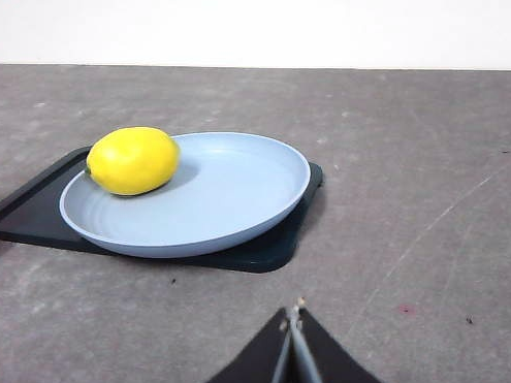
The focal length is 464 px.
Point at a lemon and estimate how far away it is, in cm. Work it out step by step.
Location: (134, 159)
Edge pixels: (133, 127), (133, 195)
Size in pixels = 195 − 127 = 68 px
Real size ≈ 5.8 cm
Distance = focal length × real size / size in pixels = 464 × 5.8 / 68 = 39.6 cm
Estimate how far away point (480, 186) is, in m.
0.41
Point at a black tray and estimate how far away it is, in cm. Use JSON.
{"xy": [26, 204], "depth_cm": 41.4}
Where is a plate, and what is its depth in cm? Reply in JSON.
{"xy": [233, 195], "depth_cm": 40.3}
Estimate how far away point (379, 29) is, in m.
0.70
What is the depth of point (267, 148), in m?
0.44
